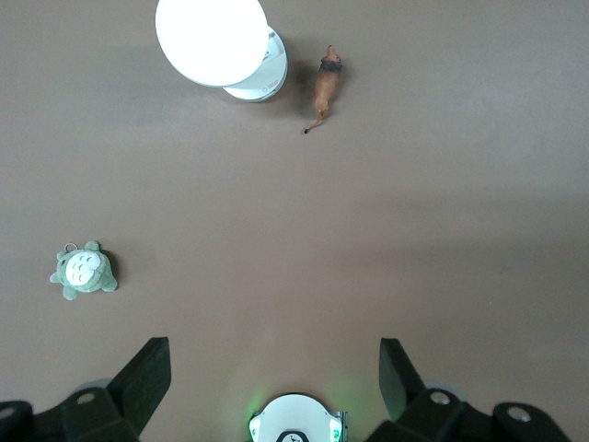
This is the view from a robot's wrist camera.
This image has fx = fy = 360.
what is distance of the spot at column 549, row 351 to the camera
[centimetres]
68.9 cm.

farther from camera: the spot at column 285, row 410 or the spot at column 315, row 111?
The spot at column 285, row 410.

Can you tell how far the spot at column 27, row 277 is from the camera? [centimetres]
68.8 cm.

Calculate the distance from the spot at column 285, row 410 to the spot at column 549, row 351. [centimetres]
53.1 cm.

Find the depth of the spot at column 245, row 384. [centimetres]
72.8 cm.

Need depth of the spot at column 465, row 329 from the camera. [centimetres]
68.4 cm.

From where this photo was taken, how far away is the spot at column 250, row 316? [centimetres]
69.2 cm.

